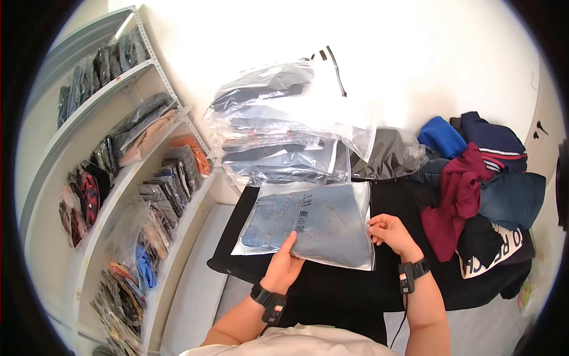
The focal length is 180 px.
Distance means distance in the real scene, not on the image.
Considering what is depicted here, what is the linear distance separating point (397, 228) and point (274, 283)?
0.972 feet

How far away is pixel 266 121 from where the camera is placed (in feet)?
1.465

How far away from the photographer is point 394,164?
0.506 meters

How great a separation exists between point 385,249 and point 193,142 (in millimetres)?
1058

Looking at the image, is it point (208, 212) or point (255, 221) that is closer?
point (255, 221)

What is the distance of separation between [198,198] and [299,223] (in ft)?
2.352

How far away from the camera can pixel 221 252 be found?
0.500 m

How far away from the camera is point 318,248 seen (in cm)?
40.0

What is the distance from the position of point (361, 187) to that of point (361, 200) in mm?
54

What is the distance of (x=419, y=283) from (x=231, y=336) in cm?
41.1

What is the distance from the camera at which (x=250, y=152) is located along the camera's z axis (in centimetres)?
52.6

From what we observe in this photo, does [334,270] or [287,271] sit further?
[334,270]

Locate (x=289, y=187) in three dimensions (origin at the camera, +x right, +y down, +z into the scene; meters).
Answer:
(-0.016, 0.008, 0.588)

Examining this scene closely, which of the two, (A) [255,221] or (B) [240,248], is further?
(A) [255,221]

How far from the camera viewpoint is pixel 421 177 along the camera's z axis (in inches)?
17.31

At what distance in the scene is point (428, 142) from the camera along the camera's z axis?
53.2cm

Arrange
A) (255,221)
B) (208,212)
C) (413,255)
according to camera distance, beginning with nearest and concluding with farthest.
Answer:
(413,255)
(255,221)
(208,212)

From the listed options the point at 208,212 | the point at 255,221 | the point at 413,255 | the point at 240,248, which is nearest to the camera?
the point at 413,255

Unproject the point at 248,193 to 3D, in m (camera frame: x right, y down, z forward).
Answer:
(-0.161, 0.030, 0.626)

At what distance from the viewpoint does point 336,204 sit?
0.491m

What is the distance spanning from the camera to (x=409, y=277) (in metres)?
0.275

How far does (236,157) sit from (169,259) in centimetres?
62.3

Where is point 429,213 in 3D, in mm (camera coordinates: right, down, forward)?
(388, 82, 411)
